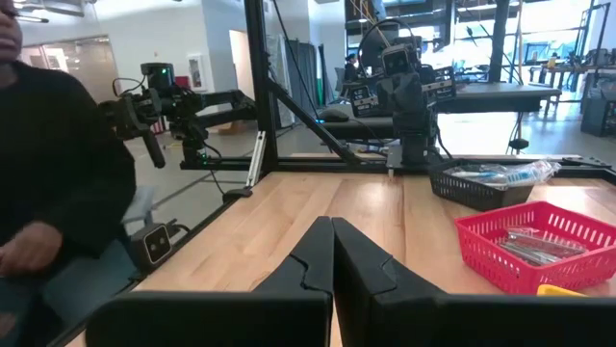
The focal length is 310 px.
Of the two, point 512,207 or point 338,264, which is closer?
point 338,264

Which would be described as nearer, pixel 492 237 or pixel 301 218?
pixel 492 237

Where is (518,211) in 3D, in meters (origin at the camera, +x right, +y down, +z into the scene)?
(0.285, 0.049, 0.416)

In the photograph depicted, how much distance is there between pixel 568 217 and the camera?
1.288 feet

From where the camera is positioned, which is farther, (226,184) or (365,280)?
(226,184)

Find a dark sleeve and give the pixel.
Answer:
(58, 173)

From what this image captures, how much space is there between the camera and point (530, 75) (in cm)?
421.6

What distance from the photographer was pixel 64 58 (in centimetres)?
444.0

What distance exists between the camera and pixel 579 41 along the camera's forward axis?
3.945m

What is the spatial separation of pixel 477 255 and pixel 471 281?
3.1 cm

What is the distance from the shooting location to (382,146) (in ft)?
3.460

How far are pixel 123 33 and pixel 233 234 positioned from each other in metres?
5.222

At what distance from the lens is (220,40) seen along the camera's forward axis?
4.824 metres

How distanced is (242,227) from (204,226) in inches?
2.72

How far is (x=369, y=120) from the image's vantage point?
108.5 centimetres

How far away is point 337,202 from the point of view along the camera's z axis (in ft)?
1.978

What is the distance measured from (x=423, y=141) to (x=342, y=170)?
0.198 metres

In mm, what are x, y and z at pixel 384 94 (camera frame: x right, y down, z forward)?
(142, -144, 563)
